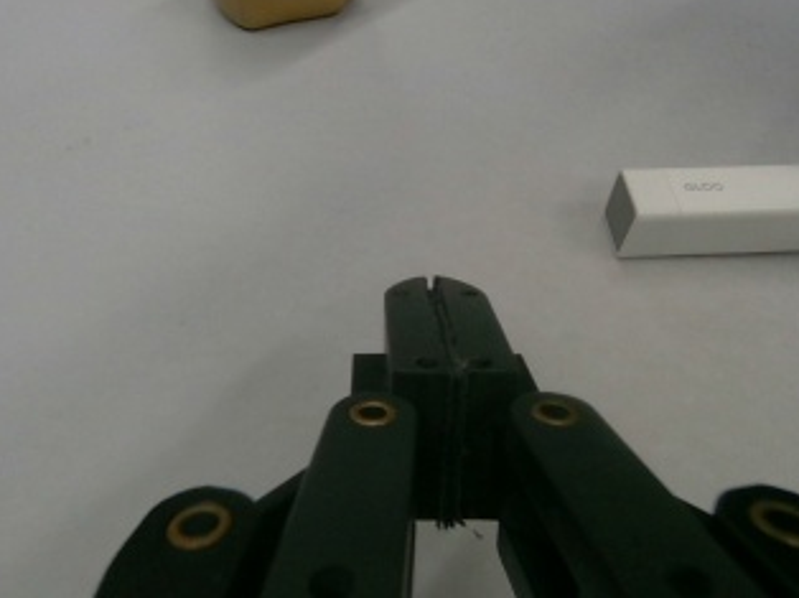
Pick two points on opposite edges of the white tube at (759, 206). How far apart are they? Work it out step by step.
Actual span ~ 2.5 cm
Endpoints: (758, 165), (761, 252)
Apparent span = sqrt((761 - 758)**2 + (252 - 165)**2) = 87 px
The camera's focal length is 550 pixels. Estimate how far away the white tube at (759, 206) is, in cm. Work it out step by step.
Depth = focal length * actual span / apparent span = 550 * 2.5 / 87 = 15.8 cm
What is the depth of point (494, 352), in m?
0.081
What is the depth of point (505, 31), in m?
0.238
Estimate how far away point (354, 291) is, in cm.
15.8
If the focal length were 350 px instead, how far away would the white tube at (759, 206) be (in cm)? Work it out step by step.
Depth = focal length * actual span / apparent span = 350 * 2.5 / 87 = 10.1 cm
